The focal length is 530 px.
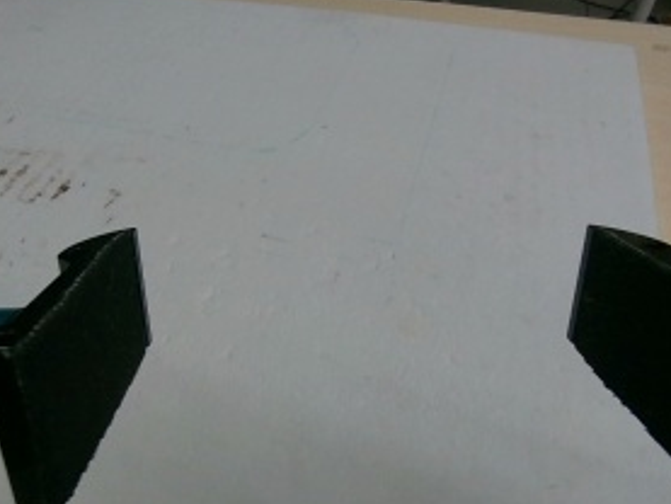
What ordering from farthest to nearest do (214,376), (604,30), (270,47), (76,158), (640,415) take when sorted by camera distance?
(604,30) → (270,47) → (76,158) → (214,376) → (640,415)

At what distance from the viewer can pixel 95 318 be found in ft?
0.265

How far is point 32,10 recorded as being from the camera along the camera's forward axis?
0.460 m

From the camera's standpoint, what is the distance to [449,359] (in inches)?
8.57

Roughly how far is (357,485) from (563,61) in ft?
1.088

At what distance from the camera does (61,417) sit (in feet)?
0.230

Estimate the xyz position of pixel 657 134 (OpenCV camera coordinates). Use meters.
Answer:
(0.210, -0.077, 0.354)

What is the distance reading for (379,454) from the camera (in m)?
0.191

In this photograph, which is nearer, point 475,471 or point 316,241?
point 475,471

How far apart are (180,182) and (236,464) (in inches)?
6.51

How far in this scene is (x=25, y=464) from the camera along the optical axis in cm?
6.5

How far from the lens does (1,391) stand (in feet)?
0.204

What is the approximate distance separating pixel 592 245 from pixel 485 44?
1.130 ft

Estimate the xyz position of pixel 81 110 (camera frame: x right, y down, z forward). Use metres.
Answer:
(-0.172, -0.096, 0.347)

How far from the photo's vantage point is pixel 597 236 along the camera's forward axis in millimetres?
97

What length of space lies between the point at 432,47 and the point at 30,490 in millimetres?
396

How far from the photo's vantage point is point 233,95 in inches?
13.98

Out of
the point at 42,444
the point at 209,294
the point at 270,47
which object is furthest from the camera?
the point at 270,47

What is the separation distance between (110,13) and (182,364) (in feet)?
1.236

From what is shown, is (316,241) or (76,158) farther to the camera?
(76,158)

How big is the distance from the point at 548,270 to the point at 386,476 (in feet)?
0.413

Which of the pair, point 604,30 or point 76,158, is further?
point 604,30

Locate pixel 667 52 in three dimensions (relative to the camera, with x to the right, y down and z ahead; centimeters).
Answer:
(26.2, -15.8, 42.9)
